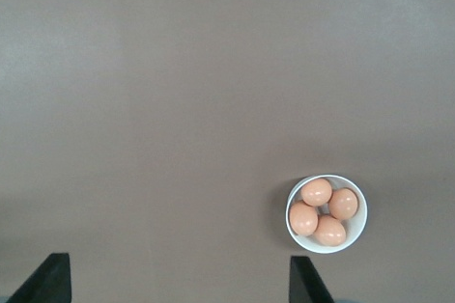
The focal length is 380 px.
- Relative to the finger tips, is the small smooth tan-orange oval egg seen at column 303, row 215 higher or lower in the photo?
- Higher
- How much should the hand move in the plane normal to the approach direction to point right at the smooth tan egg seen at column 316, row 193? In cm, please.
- Right 16.9 centimetres, down 7.7 centimetres
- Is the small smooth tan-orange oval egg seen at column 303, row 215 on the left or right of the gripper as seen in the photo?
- Right
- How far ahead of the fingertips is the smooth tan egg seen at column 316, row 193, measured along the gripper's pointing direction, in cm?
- 36.2 centimetres
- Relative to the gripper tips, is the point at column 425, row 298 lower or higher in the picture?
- Lower
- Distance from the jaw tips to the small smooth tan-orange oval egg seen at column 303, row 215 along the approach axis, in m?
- 0.361 metres
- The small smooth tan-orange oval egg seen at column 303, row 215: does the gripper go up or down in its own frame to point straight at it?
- Down
